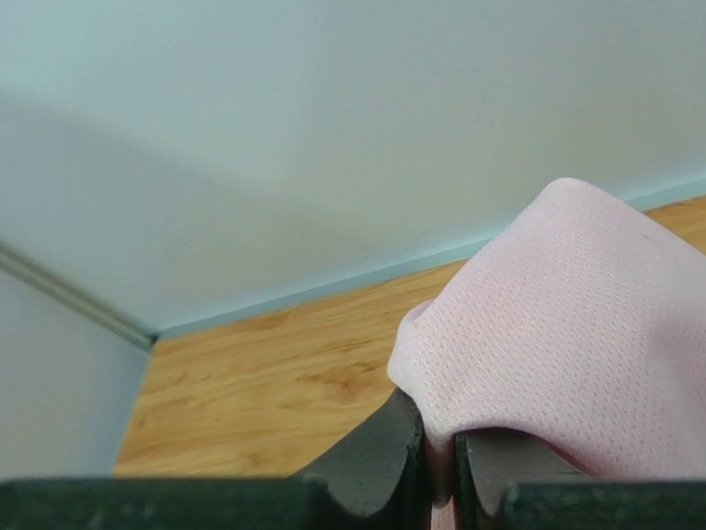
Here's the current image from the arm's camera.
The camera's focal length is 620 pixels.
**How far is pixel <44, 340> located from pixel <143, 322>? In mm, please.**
about 149 mm

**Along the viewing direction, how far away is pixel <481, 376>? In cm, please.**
about 10.2 cm

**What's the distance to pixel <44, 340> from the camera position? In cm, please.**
about 96.4 cm

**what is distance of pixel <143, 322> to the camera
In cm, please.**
about 107.3 cm

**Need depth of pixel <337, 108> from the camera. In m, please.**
about 0.662 m

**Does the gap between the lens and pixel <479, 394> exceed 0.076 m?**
yes

